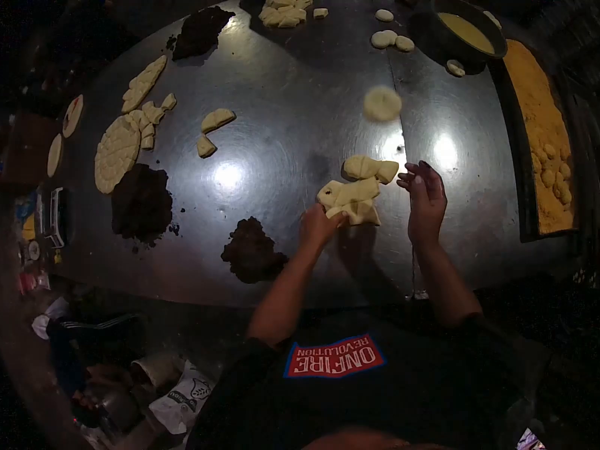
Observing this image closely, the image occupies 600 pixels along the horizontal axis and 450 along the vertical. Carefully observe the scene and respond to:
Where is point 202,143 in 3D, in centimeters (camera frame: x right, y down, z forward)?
(-29.7, -23.8, 61.5)

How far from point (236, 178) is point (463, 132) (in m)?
0.661

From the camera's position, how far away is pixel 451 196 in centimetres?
51.1

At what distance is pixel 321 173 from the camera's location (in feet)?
1.875

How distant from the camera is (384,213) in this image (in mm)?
555

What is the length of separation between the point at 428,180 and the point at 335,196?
24.9cm

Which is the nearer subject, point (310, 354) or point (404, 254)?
point (310, 354)

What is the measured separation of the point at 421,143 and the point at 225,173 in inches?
21.40

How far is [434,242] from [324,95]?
0.493 m

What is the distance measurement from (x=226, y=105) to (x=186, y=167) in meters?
0.222

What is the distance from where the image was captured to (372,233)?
0.550m

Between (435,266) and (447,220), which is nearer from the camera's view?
(435,266)

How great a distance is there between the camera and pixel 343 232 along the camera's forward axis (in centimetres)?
54.3

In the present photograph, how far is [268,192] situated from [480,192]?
23.61 inches

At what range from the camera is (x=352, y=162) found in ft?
1.801

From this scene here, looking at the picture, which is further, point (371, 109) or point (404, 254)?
point (404, 254)

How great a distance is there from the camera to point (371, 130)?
0.555 meters

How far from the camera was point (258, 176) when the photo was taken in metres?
0.599

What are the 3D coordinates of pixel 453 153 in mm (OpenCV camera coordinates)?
(415, -200, 507)

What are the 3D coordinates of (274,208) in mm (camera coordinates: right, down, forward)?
(-66, -42, 593)

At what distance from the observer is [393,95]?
31.5cm
